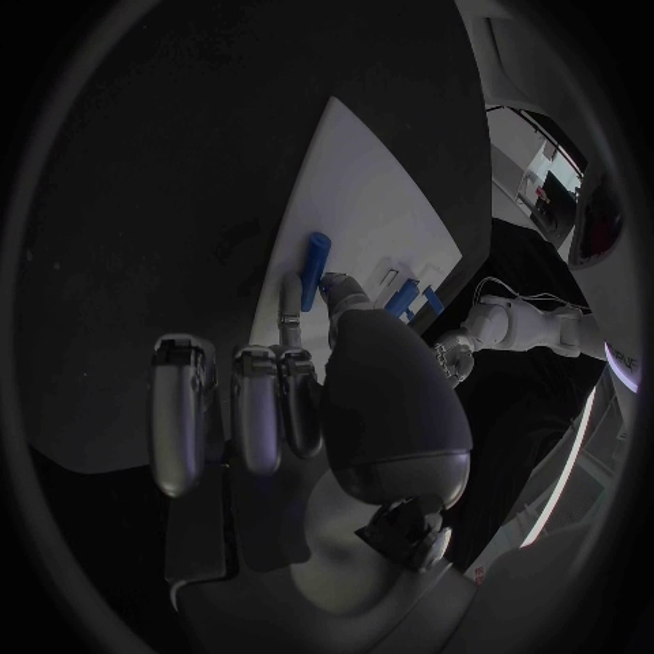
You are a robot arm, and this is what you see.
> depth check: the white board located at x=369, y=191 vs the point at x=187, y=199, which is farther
white board located at x=369, y=191
